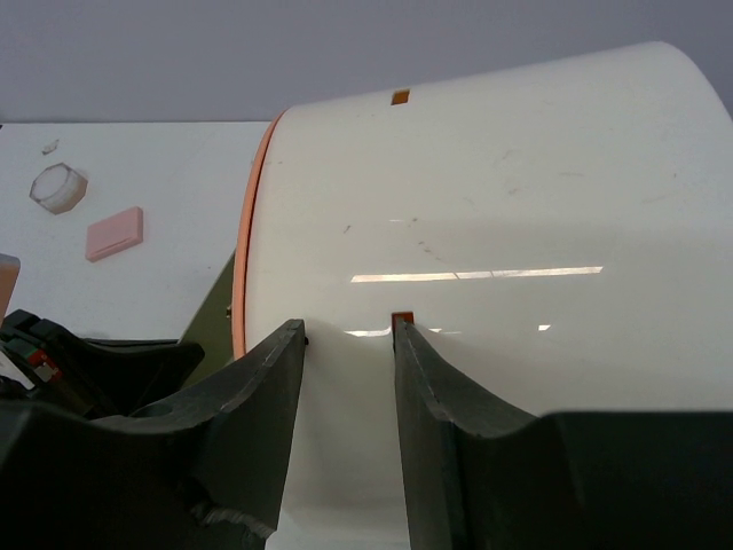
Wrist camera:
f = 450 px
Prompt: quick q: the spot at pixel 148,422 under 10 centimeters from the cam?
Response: yes

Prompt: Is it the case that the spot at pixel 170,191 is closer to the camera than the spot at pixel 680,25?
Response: no

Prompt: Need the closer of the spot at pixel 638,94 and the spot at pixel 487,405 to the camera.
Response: the spot at pixel 487,405

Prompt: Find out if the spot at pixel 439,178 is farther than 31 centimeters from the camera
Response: no

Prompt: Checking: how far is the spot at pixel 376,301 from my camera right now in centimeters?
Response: approx. 14.0 centimeters

